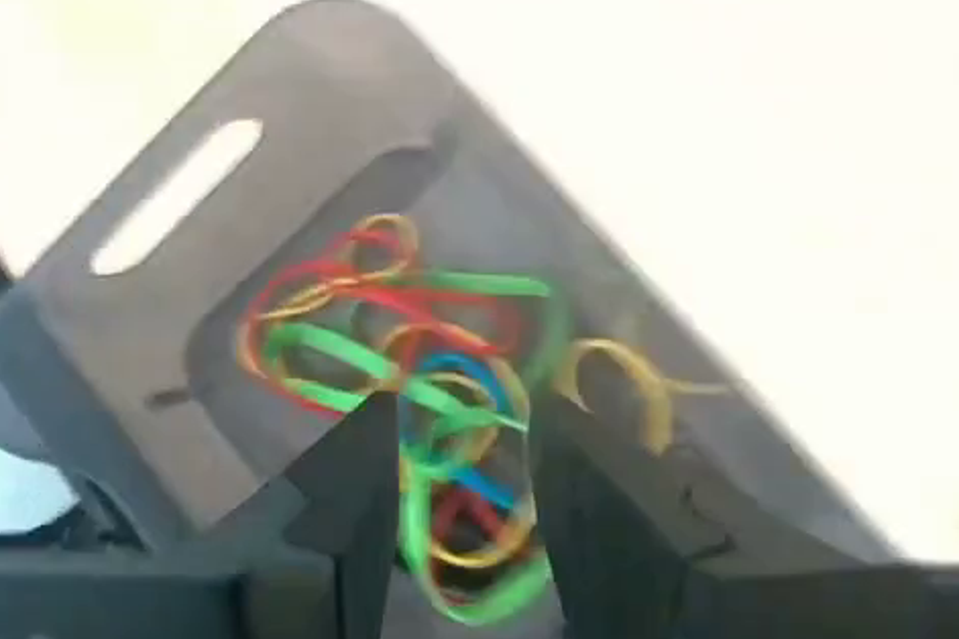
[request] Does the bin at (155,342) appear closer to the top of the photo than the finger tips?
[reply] Yes.
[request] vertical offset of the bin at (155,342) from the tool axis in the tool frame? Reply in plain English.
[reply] It's 2.9 cm down in the gripper's frame.
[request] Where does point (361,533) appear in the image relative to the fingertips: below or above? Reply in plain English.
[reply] Point (361,533) appears below the fingertips in the image.
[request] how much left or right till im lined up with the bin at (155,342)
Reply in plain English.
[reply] That's 9.1 cm to the left.
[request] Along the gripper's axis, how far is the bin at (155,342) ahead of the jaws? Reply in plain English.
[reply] About 10.8 cm, forward only.
